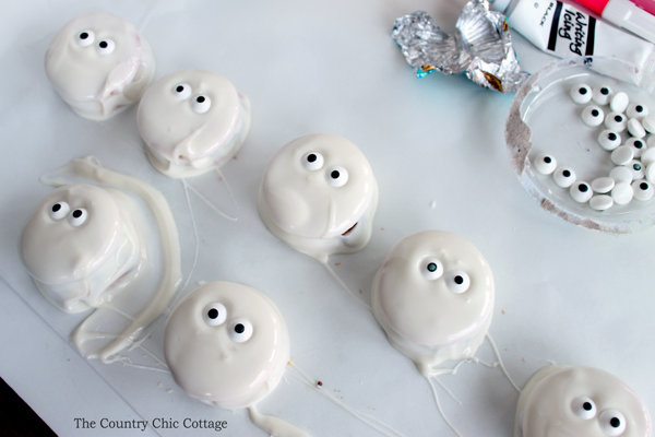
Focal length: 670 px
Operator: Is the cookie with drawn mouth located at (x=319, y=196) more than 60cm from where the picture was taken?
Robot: No.
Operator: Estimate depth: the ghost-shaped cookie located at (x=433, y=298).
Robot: Around 26.9cm.
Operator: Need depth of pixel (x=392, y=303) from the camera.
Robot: Around 27.3cm.
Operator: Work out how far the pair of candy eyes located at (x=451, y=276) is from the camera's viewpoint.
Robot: Around 26.9cm.
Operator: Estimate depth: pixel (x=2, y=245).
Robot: Around 30.9cm.
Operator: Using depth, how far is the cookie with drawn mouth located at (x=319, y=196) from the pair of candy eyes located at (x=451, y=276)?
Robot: Around 6.3cm.
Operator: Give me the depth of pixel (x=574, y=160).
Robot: Around 31.1cm.
